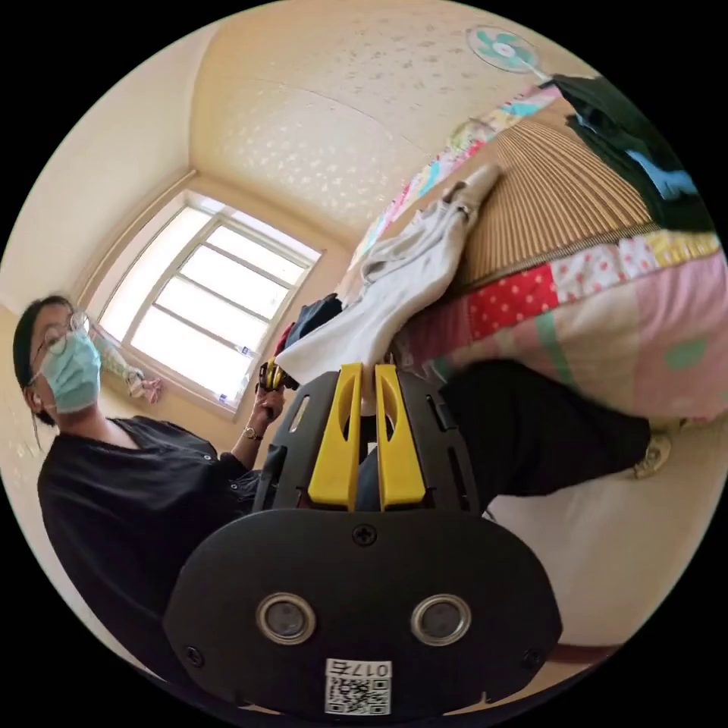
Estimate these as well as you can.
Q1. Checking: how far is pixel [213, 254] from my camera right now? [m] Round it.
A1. 2.07 m

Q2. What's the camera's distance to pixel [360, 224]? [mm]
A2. 2190 mm

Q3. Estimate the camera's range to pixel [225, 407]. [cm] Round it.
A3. 188 cm

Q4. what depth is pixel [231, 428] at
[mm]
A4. 1865 mm

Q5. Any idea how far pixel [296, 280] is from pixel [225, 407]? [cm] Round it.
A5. 173 cm

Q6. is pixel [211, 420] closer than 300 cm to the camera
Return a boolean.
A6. true

